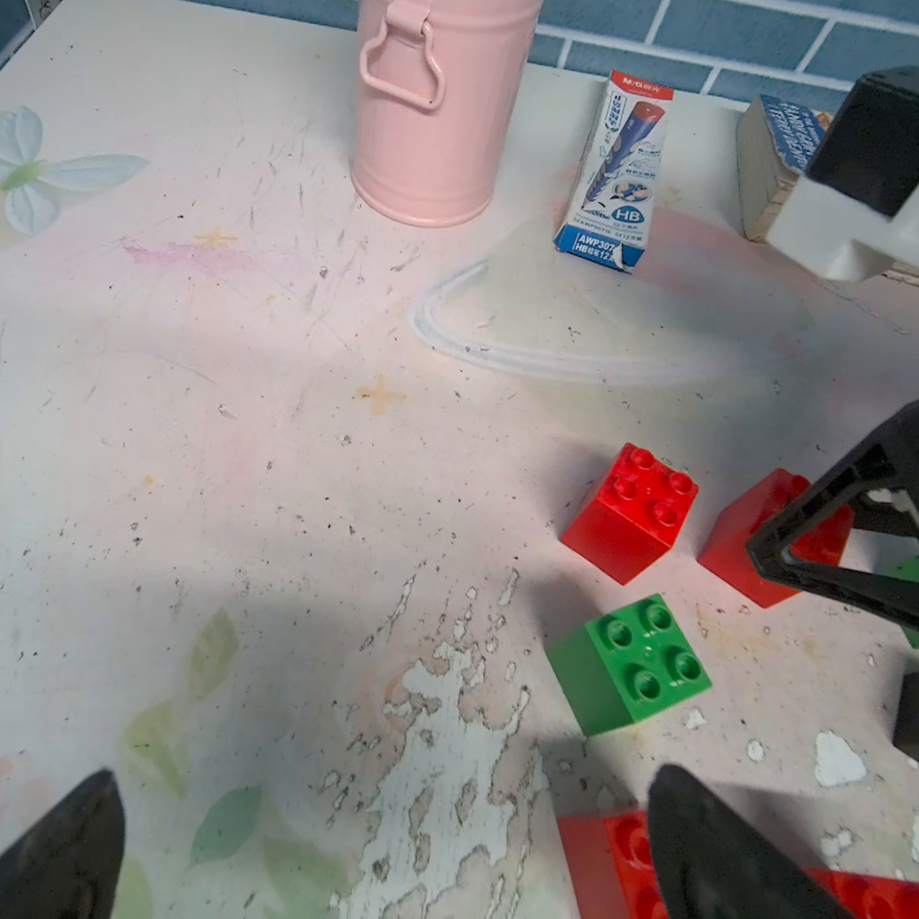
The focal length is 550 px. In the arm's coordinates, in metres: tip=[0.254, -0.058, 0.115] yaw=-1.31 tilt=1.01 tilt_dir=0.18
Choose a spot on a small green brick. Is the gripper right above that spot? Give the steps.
Small green brick: pixel (627, 668)
Where the gripper would land: (345, 795)
Gap right in the picture ≈ 0.089 m
Gap up in the picture ≈ 0.032 m
Picture right, in the arm's axes = (cos(yaw), sin(yaw)) = (cos(-1.31), sin(-1.31)) = (0.258, -0.966)
Picture up, in the arm's axes = (-sin(yaw), cos(yaw)) = (0.966, 0.258)
Move = gap right × picture right + gap up × picture up = 0.089 × (0.258, -0.966) + 0.032 × (0.966, 0.258) = (0.054, -0.078) m
Target = tip + move = (0.254, -0.058) + (0.054, -0.078) = (0.308, -0.136) m
Length of the move = √(0.054² + (-0.078)²) = 0.095 m
Lined up (within 0.02 m)? 0.095 ≥ 0.02, so no
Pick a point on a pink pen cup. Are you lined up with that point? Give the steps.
Pink pen cup: pixel (442, 25)
Where the gripper would land: (345, 795)
Gap right in the picture ≈ 0.030 m
Gap up in the picture ≈ 0.287 m
Picture right, in the arm's axes = (cos(yaw), sin(yaw)) = (cos(-1.31), sin(-1.31)) = (0.258, -0.966)
Picture up, in the arm's axes = (-sin(yaw), cos(yaw)) = (0.966, 0.258)
Move = gap right × picture right + gap up × picture up = 0.030 × (0.258, -0.966) + 0.287 × (0.966, 0.258) = (0.285, 0.045) m
Target = tip + move = (0.254, -0.058) + (0.285, 0.045) = (0.539, -0.013) m
Length of the move = √(0.285² + 0.045²) = 0.289 m
Lined up (within 0.02 m)? 0.289 ≥ 0.02, so no
